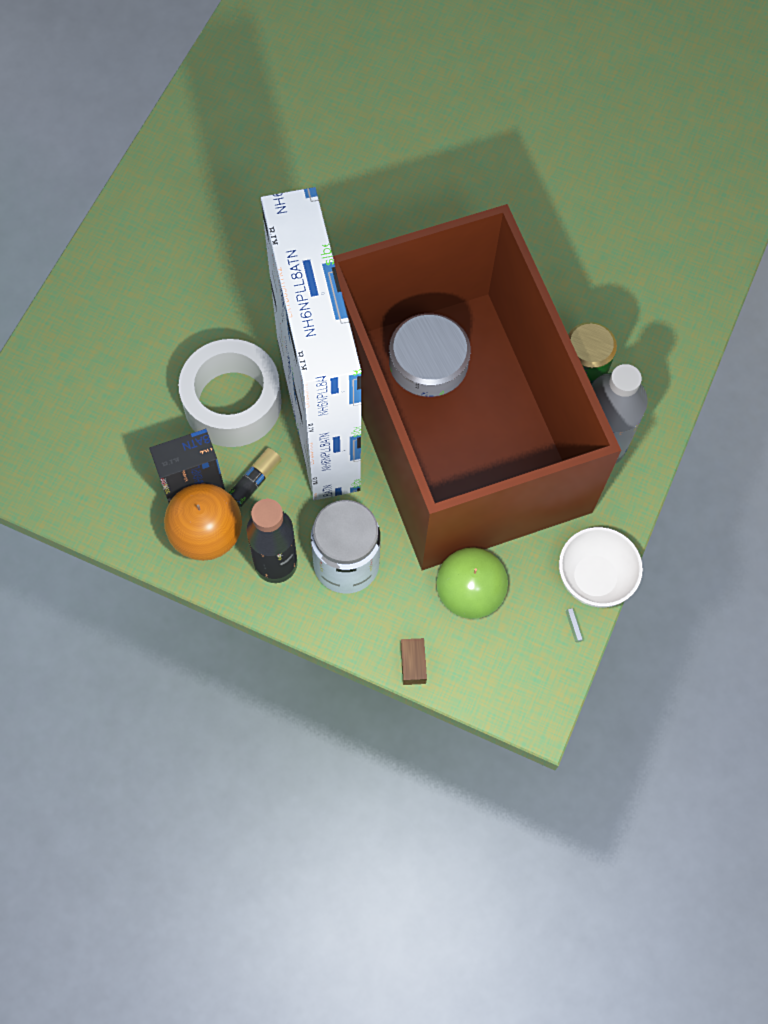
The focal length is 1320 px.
### Give me the depth of the box near (314, 342). [m]
I'd say 1.20 m.

### So how far away from us is point (321, 504) in this picture? [m]
Point (321, 504) sits about 1.45 m away.

### For this image, determine the depth of point (635, 421). [m]
About 1.37 m.

### Could you tell me how far apart the bowl near (600, 567) and point (466, 188) really are? [m]
Somewhere around 0.50 m.

